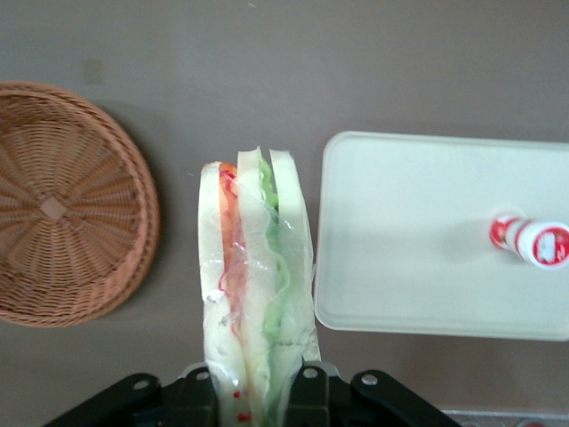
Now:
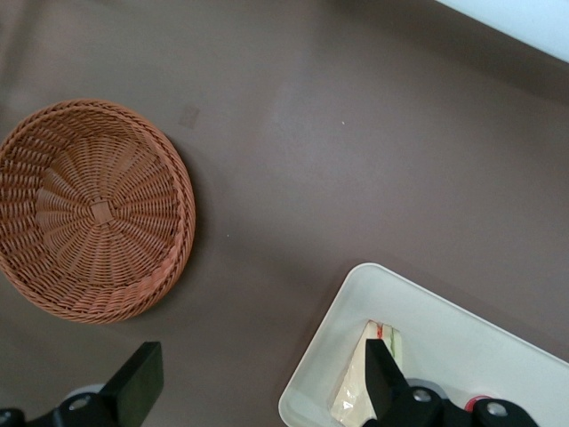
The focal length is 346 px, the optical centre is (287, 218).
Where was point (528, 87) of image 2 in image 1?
out of view
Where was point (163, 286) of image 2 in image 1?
[146, 246]
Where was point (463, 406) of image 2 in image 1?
[487, 233]
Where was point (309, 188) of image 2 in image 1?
[248, 88]
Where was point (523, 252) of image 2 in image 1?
[483, 55]
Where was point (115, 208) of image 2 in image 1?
[65, 198]
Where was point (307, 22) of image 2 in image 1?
out of view
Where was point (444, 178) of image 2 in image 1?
[377, 15]
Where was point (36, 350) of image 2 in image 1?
[61, 373]
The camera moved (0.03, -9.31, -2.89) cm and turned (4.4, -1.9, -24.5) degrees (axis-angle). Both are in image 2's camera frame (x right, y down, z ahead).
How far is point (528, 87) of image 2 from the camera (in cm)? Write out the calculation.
In image 1: out of view, so can't triangulate
Depth by eye ≈ 44.9 cm
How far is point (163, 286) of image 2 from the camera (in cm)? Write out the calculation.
In image 1: (146, 246)
Lens distortion: small
Corrected for the turn = (146, 246) rotated by (-4.4, 1.9, 24.5) degrees = (154, 213)
Disparity in y = 213 − 286 = -73 px
Pixels from centre = 213 − 218 = -5 px
Depth = (focal length × move down − pixels from centre × move ahead) / disparity = (346 × (-9.31) − (-5) × (-2.89)) / (-73) = (-3221.26 − 14.45) / (-73) = -3235.71 / (-73) = 44.3 cm
